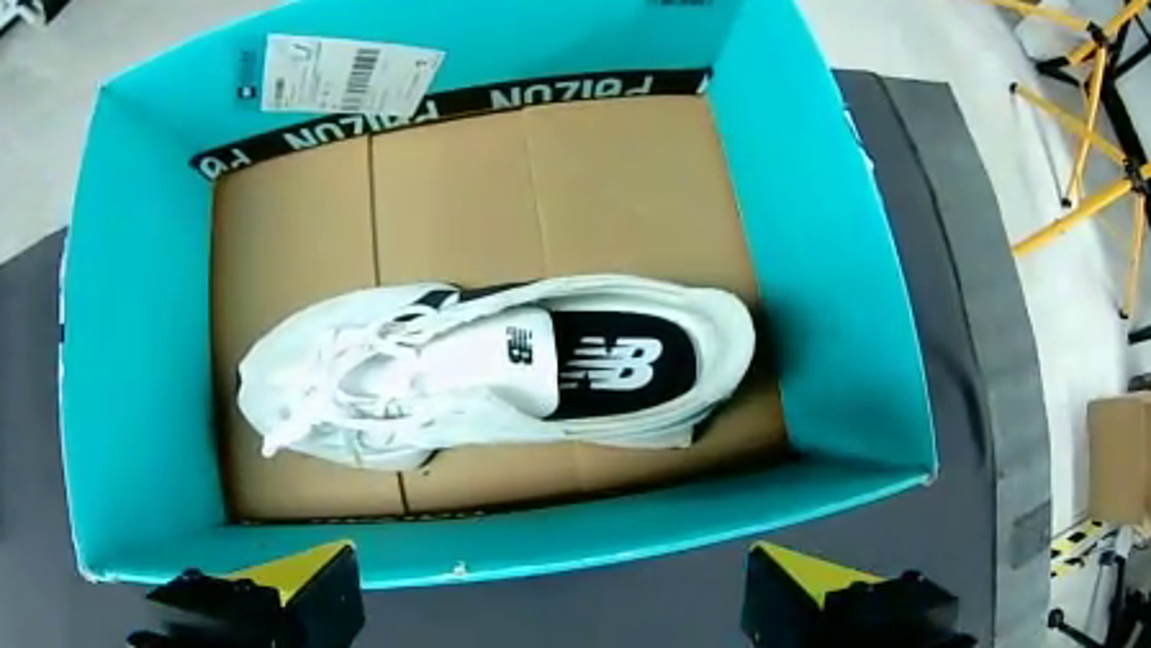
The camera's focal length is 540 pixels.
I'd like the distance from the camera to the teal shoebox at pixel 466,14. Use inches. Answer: Looks like 10.1 in.
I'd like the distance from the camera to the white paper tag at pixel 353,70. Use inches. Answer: Looks like 11.1 in.
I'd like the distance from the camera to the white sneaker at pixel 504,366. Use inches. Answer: Looks like 9.8 in.
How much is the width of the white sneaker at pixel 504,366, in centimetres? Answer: 7.3 cm or so.
